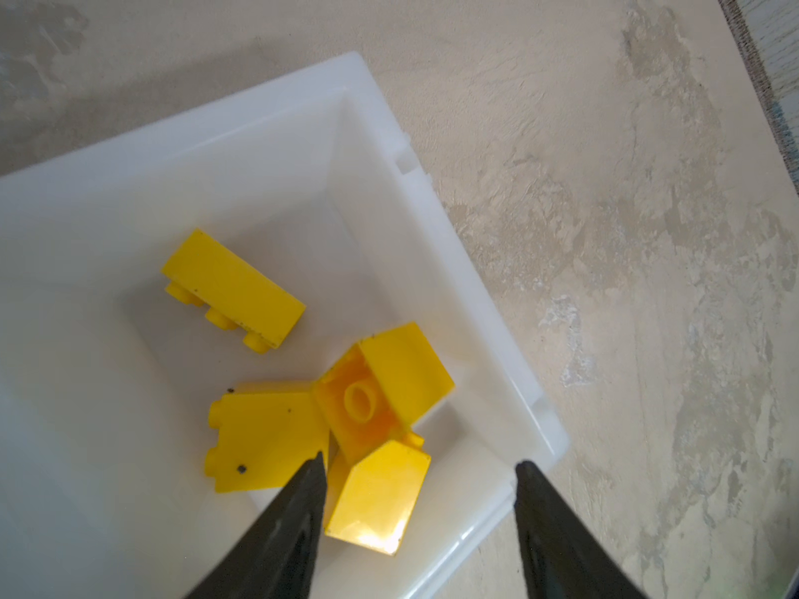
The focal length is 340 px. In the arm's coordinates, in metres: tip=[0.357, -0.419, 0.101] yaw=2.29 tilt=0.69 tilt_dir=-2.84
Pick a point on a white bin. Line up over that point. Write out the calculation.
White bin: pixel (167, 140)
Where the gripper would land: (387, 446)
Gap right in the picture ≈ -0.066 m
Gap up in the picture ≈ 0.083 m
Picture right, in the arm's axes = (cos(yaw), sin(yaw)) = (cos(2.29), sin(2.29)) = (-0.659, 0.752)
Picture up, in the arm's axes = (-sin(yaw), cos(yaw)) = (-0.752, -0.659)
Move = gap right × picture right + gap up × picture up = -0.066 × (-0.659, 0.752) + 0.083 × (-0.752, -0.659) = (-0.019, -0.104) m
Target = tip + move = (0.357, -0.419) + (-0.019, -0.104) = (0.338, -0.523) m
Distance to move = √((-0.019)² + (-0.104)²) = 0.106 m
Lined up before moving (within 0.02 m)? 0.106 ≥ 0.02, so no
